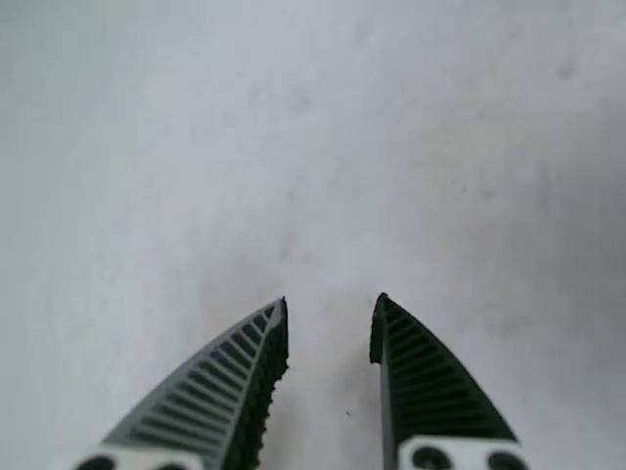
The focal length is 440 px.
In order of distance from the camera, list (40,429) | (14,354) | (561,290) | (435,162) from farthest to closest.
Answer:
1. (14,354)
2. (40,429)
3. (435,162)
4. (561,290)

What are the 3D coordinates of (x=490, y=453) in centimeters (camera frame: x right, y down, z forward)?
(3.0, 3.6, 7.4)

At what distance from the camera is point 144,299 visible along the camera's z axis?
0.190 m

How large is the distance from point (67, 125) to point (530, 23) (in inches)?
9.37

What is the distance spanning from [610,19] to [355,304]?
0.380ft

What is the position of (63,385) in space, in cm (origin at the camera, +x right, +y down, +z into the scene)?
(-11.3, 6.7, 20.0)

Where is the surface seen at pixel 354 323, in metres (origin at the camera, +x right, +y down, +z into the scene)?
(0.013, 0.029, 0.144)

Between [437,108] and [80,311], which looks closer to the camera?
[437,108]

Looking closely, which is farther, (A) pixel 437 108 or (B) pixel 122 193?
(B) pixel 122 193

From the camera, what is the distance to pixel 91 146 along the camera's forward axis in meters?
0.238

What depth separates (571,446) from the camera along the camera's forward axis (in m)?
0.109

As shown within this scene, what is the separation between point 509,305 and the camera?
124 millimetres

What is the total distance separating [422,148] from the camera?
0.149 meters

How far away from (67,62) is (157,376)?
21.0 cm

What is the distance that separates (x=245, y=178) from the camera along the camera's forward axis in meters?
0.182

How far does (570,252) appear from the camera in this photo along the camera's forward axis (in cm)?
12.0

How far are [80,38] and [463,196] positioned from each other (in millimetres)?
258

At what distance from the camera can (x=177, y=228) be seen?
0.631 feet

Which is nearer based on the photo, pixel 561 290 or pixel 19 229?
pixel 561 290

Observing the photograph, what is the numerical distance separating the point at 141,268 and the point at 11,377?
0.095 metres

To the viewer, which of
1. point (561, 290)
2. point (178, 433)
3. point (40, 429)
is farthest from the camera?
point (40, 429)

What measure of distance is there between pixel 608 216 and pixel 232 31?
6.85 inches

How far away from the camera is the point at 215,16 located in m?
0.218
